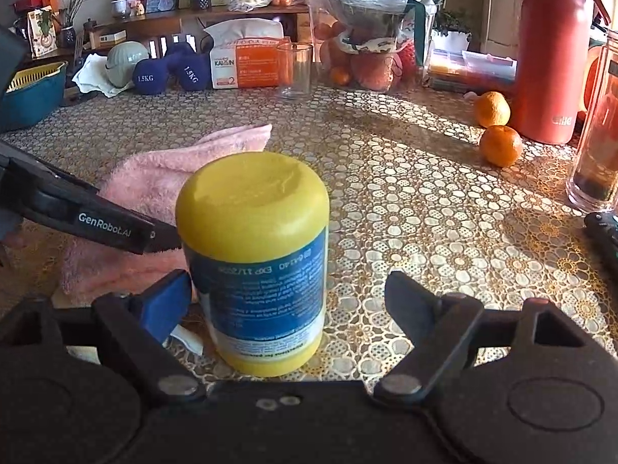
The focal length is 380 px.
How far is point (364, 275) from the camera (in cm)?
25.6
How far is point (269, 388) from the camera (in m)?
0.057
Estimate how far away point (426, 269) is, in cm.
25.7
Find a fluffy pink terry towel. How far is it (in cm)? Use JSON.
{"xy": [147, 181], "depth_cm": 24.1}
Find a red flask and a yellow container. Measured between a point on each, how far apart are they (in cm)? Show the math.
Red flask: pixel (556, 9), depth ≈ 34.3 cm
Yellow container: pixel (252, 216), depth ≈ 13.0 cm
Gap across the image ≈ 41.2 cm
Depth gap = 34.3 − 13.0 = 21.3 cm
Straight-line distance = √(gap across the image² + depth gap²) = √(41.2² + 21.3²) = 46.4 cm
